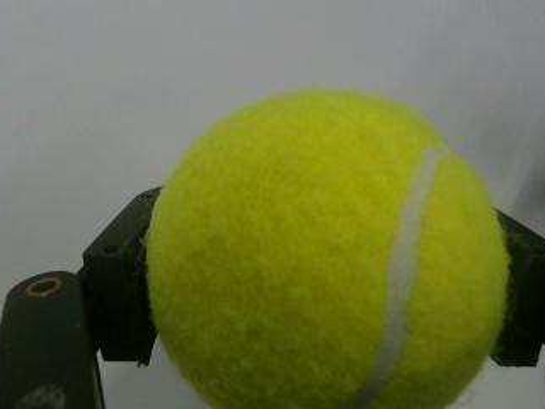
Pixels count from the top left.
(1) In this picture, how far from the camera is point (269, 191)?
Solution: Its depth is about 4.1cm.
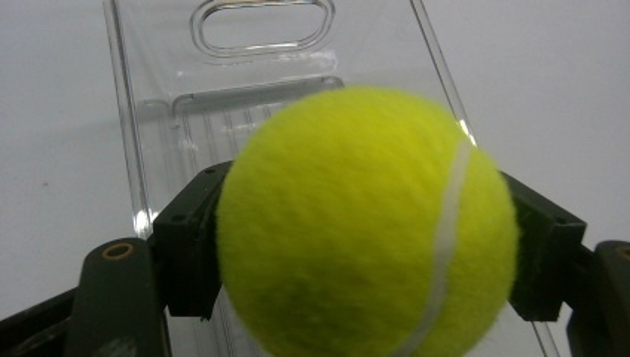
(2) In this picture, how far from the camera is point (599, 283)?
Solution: Its depth is about 6.2cm.
